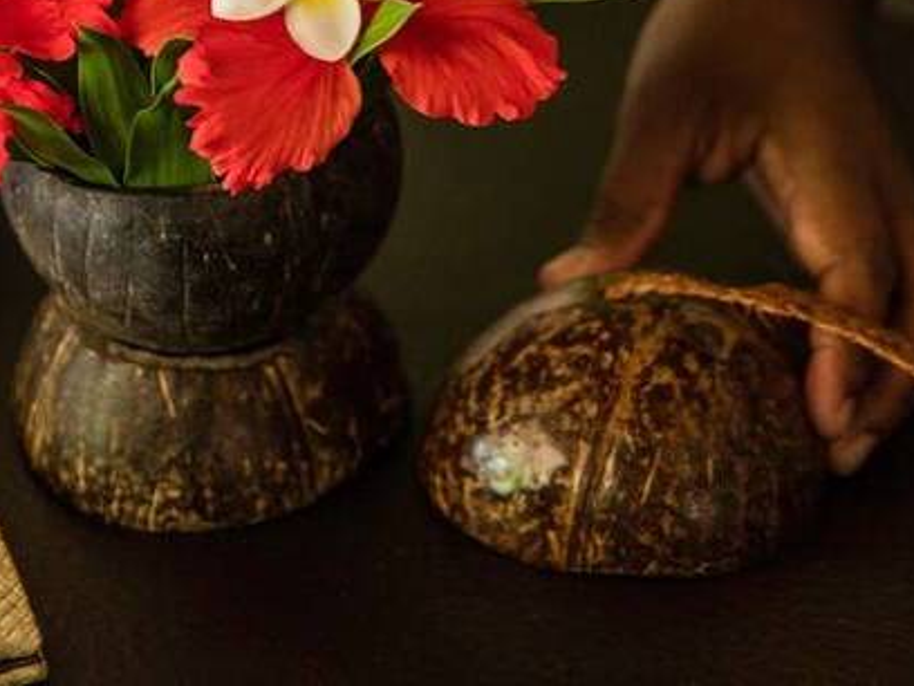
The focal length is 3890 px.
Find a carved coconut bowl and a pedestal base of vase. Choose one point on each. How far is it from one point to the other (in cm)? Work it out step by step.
Carved coconut bowl: pixel (626, 436), depth ≈ 112.5 cm
Pedestal base of vase: pixel (207, 420), depth ≈ 114.5 cm
Difference in the image plane ≈ 12.3 cm
Depth difference = 114.5 - 112.5 = 2.0 cm
Straight-line distance = sqrt(difference in the image plane^2 + depth difference^2) = sqrt(12.3^2 + 2.0^2) = 12.5 cm
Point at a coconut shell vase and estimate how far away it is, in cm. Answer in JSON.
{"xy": [209, 337], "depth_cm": 113.0}
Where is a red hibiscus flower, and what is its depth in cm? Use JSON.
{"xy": [267, 41], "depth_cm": 104.5}
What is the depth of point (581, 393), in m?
1.131
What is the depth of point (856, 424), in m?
1.195
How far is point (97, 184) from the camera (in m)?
1.107
